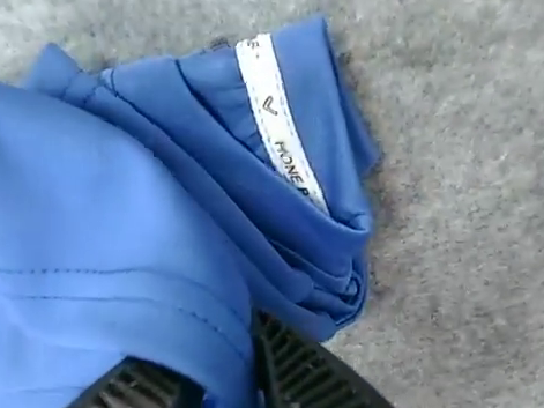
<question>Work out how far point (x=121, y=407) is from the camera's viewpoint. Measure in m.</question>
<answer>0.090 meters.</answer>
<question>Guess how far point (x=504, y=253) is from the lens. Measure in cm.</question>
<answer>18.8 centimeters.</answer>
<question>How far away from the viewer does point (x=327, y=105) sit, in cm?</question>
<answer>14.6 centimeters.</answer>
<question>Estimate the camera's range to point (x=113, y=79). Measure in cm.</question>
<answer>14.1 centimeters.</answer>
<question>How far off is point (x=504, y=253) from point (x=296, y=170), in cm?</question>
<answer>8.8 centimeters.</answer>
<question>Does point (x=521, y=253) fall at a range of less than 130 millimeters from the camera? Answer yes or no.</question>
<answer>No.</answer>
